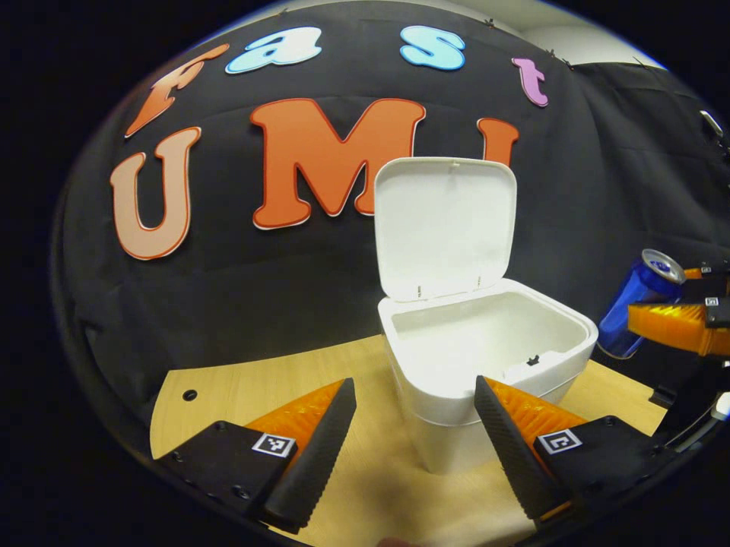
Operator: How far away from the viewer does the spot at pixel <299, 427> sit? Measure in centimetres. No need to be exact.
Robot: 9 cm.
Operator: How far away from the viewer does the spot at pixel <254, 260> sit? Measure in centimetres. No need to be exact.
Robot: 49 cm.
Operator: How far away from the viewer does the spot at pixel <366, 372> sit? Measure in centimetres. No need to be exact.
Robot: 55 cm.
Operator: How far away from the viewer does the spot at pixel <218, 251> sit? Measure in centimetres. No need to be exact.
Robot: 46 cm.
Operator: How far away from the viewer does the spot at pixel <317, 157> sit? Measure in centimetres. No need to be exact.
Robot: 43 cm.
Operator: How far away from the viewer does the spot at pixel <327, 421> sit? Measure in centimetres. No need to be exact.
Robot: 9 cm.
